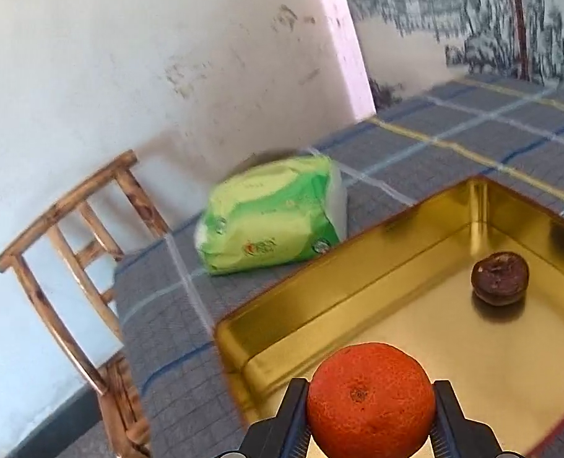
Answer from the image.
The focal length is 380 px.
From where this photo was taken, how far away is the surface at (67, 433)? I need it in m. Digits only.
1.063
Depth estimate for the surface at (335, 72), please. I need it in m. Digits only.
1.084
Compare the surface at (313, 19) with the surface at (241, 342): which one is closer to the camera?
surface at (241, 342)
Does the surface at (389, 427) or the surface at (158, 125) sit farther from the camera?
surface at (158, 125)
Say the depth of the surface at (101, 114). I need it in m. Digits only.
0.850
